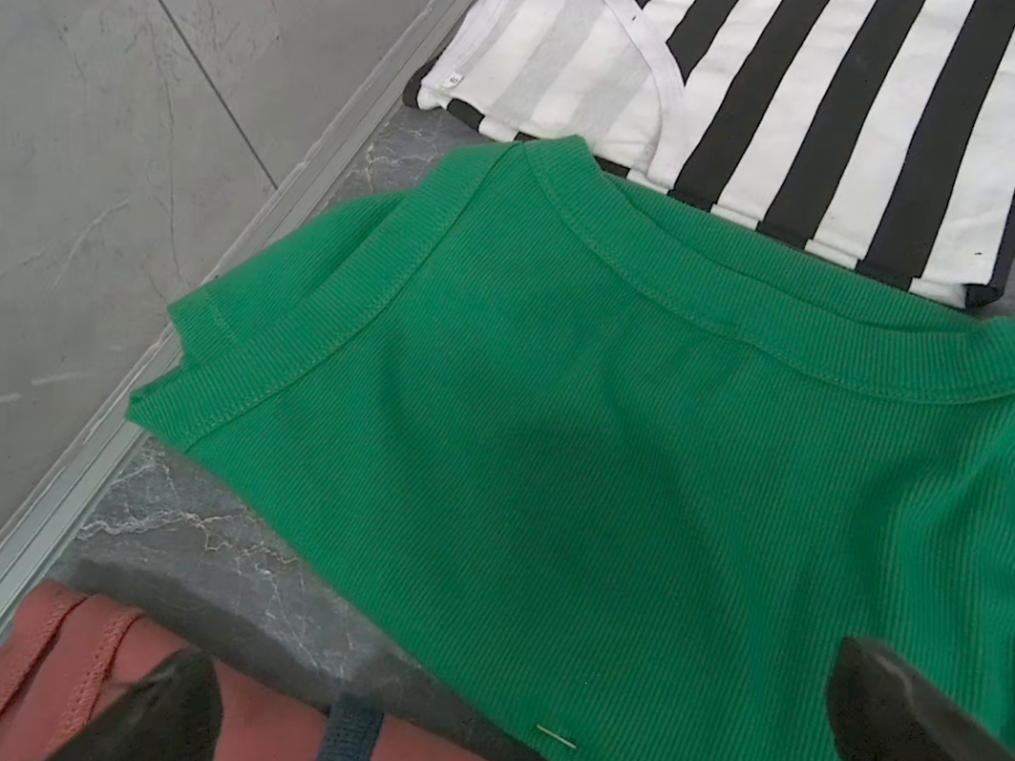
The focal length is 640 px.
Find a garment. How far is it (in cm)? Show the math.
Location: (637, 454)
Edge pixels: (533, 746), (887, 287)
Apparent size = √((887 − 533)² + (746 − 287)²) = 580 px
Physical size ≈ 18.6 cm
Depth = focal length × physical size ÷ apparent size = 640 × 18.6 ÷ 580 = 20.5 cm
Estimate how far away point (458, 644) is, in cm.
19.5
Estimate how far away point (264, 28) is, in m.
0.329
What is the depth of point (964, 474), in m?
0.190
